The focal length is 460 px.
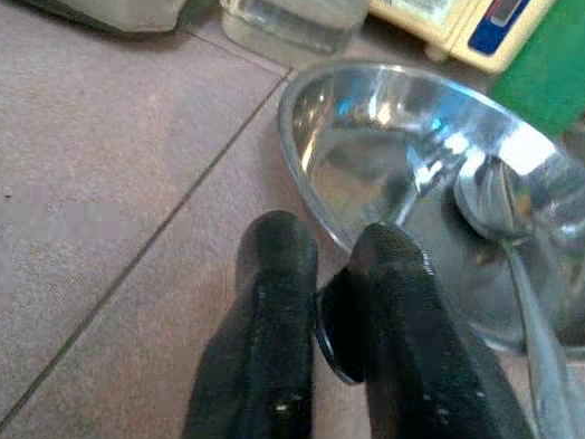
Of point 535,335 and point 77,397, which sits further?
point 535,335

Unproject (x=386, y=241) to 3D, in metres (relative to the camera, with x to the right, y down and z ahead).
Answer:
(0.019, 0.005, 0.090)

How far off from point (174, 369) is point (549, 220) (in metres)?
0.185

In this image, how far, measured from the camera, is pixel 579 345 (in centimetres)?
15.0

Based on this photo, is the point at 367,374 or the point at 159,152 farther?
the point at 159,152

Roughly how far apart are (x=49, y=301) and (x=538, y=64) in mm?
298

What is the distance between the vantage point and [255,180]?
0.184m

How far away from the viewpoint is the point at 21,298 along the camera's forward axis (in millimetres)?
125

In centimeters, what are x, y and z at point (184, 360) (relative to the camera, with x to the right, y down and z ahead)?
(-3.0, 4.0, 12.7)

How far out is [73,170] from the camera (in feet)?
0.524

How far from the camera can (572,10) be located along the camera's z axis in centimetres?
25.9

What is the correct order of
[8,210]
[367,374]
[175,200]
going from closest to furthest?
1. [367,374]
2. [8,210]
3. [175,200]

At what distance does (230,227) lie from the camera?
6.50 inches

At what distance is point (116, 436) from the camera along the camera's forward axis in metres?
0.110

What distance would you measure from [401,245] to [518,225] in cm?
13.6

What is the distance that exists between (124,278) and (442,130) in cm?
17.0

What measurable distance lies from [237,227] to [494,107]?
0.495 ft

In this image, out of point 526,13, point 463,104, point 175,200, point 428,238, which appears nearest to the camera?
point 175,200

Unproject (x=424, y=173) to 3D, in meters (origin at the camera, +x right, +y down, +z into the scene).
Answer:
(0.064, -0.022, 0.215)

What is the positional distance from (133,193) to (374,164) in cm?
10.7

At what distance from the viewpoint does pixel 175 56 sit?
9.03 inches

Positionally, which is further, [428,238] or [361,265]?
[428,238]

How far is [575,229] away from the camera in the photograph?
0.674 feet
